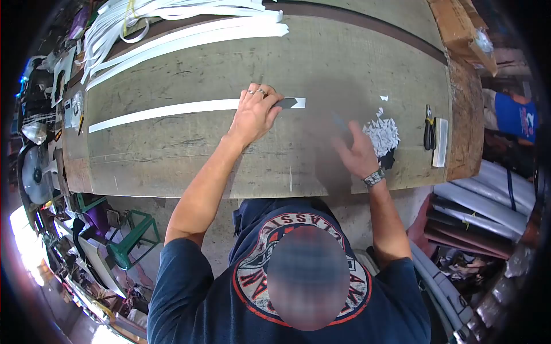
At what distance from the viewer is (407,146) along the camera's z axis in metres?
0.455

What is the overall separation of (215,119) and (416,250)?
81.62 inches

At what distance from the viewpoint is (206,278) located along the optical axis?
0.747 ft

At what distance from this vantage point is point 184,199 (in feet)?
0.984

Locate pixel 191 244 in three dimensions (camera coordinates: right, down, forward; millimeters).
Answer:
(-159, 138, 274)

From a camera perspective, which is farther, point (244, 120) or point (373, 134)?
point (373, 134)

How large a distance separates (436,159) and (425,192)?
1.465 m

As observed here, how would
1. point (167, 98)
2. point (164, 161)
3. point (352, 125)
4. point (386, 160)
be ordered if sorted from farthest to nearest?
point (386, 160), point (164, 161), point (167, 98), point (352, 125)

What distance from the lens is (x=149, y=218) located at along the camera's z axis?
4.303 feet

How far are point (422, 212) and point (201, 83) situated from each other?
2306 millimetres

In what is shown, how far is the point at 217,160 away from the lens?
331mm

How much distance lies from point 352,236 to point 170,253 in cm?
168.0

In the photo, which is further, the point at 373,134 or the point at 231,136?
the point at 373,134

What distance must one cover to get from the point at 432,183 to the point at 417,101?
0.335 metres

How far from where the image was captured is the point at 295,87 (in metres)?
0.399

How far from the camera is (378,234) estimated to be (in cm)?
32.9

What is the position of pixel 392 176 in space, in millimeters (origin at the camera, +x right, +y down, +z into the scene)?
(360, 22, 478)

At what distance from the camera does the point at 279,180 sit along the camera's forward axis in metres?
0.456

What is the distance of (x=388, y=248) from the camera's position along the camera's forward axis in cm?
31.0

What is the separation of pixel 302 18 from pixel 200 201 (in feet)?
1.716

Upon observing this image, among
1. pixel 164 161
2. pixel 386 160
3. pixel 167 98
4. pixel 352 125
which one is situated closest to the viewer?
pixel 352 125

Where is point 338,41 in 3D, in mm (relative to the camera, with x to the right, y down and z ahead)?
(164, -350, 369)
